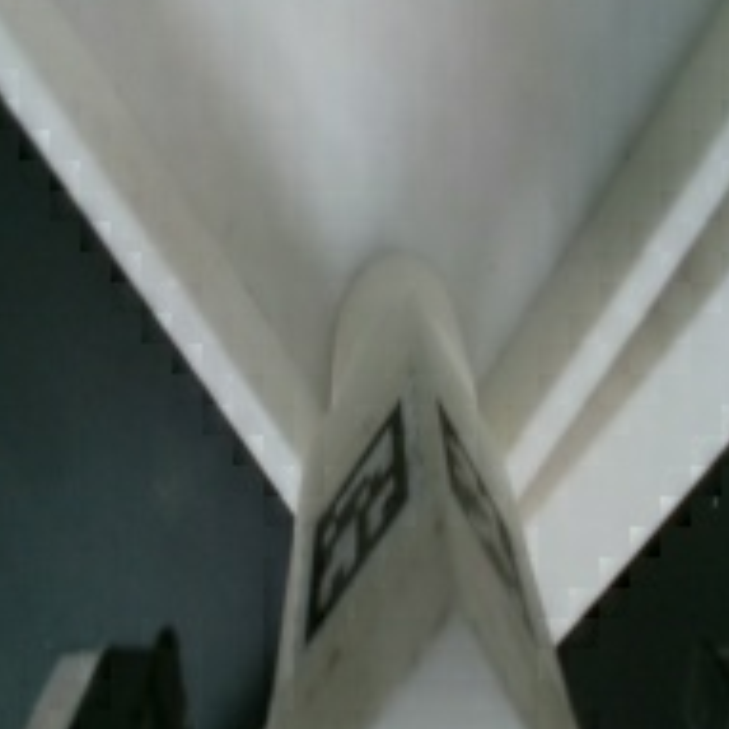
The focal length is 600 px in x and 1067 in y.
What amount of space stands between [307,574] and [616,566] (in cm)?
8.5

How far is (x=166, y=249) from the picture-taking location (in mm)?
126

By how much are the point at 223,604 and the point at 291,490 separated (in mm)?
55

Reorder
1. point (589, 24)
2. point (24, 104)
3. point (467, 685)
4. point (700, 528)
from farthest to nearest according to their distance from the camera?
point (700, 528)
point (589, 24)
point (24, 104)
point (467, 685)

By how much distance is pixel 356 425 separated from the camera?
96 mm

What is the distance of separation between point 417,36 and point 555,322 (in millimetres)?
50

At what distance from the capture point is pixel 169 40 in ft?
0.46

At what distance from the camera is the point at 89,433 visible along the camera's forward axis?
165mm

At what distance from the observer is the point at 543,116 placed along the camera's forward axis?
144mm

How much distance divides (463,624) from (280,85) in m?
0.10

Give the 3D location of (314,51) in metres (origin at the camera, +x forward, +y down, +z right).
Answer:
(0.142, -0.041, -0.012)

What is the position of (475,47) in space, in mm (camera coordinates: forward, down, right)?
(141, -42, 26)

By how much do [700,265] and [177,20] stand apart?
0.12 m

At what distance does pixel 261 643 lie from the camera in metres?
0.18

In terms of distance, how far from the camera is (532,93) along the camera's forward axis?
0.14 meters

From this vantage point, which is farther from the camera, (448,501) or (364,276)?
(364,276)

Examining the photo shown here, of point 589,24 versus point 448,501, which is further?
point 589,24

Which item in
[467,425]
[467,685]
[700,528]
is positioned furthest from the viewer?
[700,528]

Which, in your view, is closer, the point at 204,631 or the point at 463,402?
the point at 463,402

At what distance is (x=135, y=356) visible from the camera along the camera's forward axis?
0.16 m

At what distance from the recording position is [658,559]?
17.2 centimetres

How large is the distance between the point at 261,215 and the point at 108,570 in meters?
0.07

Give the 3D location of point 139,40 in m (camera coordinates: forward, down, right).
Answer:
(0.141, -0.042, -0.051)
